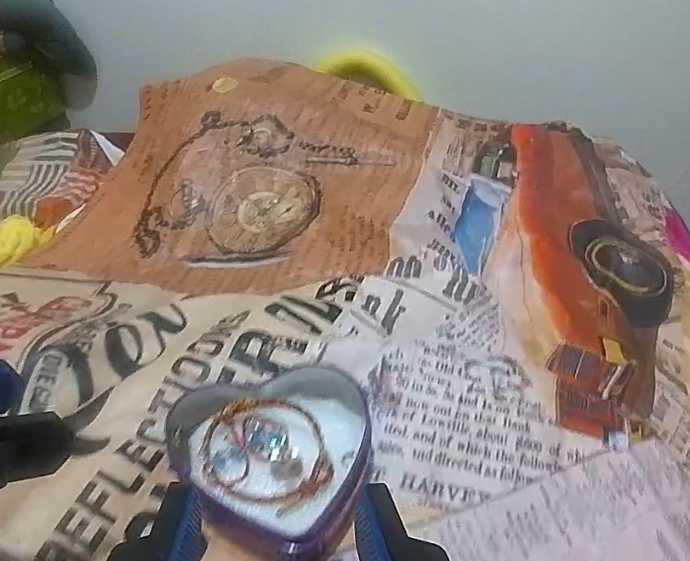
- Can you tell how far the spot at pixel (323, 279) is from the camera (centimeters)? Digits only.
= 49.2
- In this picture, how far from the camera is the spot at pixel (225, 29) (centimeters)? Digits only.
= 140.1
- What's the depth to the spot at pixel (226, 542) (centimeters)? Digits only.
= 22.1
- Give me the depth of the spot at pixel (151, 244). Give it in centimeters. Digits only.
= 55.8
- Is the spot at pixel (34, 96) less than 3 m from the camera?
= Yes.
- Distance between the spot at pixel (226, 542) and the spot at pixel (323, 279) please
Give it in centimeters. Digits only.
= 30.0
